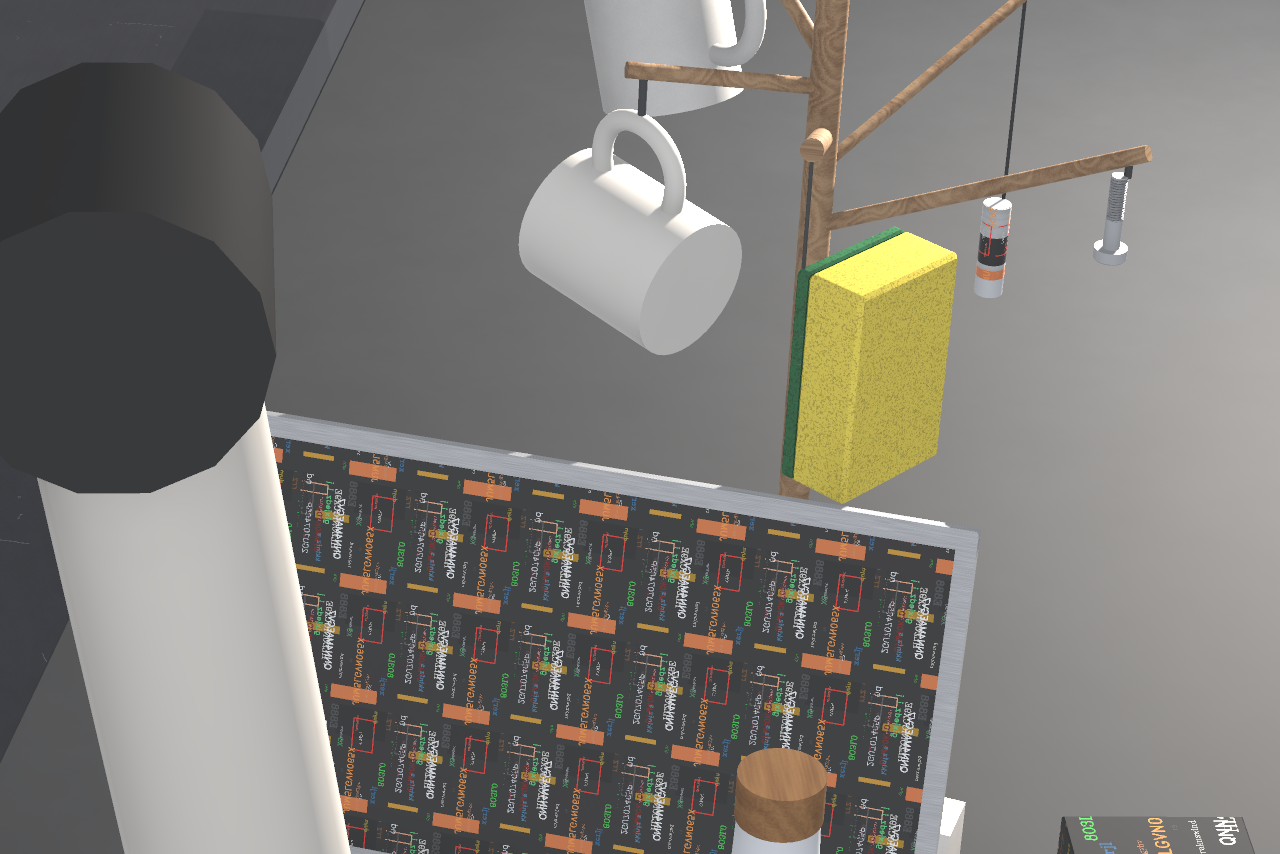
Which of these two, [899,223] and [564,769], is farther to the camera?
[899,223]

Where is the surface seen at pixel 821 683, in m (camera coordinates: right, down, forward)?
(0.078, 0.111, 1.504)

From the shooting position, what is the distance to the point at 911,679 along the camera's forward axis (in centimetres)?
149.4

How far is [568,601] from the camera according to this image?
4.988 ft

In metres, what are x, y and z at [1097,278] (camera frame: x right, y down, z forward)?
(0.280, -0.091, 2.138)

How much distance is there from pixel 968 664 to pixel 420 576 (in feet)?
1.157

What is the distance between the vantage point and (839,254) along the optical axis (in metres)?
1.509

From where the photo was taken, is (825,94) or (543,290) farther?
(543,290)

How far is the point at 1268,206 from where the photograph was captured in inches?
88.06

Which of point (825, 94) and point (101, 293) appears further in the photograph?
point (825, 94)

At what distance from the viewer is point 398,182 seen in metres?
2.210

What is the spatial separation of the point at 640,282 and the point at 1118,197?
216 mm

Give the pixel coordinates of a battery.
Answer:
(992, 247)

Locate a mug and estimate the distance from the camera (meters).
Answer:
(631, 241), 1.573 meters

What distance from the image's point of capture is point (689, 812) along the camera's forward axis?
1.533 m

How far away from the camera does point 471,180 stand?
7.273ft

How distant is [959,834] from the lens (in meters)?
1.594

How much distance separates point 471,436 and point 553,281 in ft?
1.114

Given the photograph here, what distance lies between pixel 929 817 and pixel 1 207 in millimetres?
685
